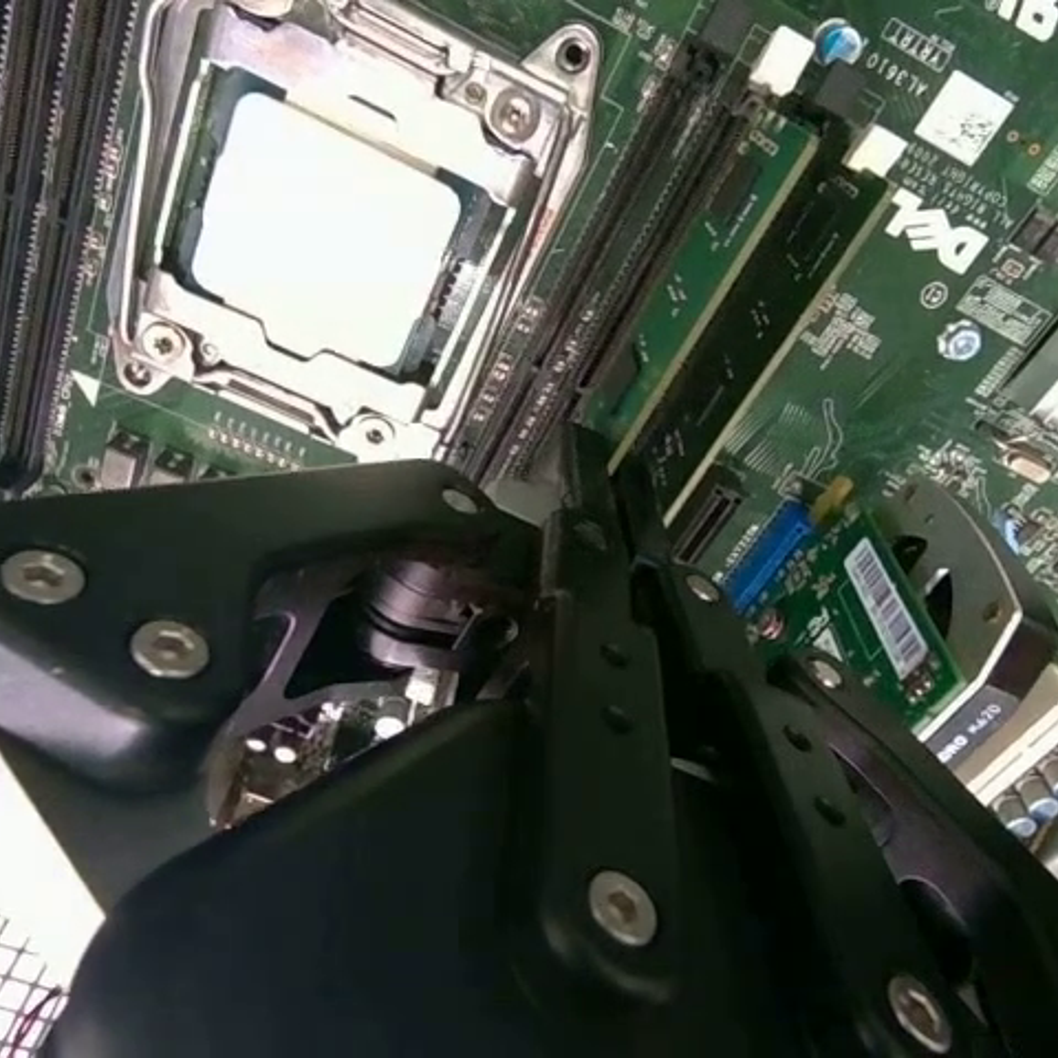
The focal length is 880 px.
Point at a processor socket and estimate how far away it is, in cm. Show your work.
Location: (320, 221)
Opposite edges: (133, 200), (542, 250)
Span in pixels = √((542 − 133)² + (250 − 200)²) = 412 px
True span ≈ 7.8 cm
Depth = focal length × true span / span in pixels = 880 × 7.8 / 412 = 16.7 cm
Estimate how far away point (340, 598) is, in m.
0.112
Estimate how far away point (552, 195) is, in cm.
16.1
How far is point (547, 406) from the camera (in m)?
0.185
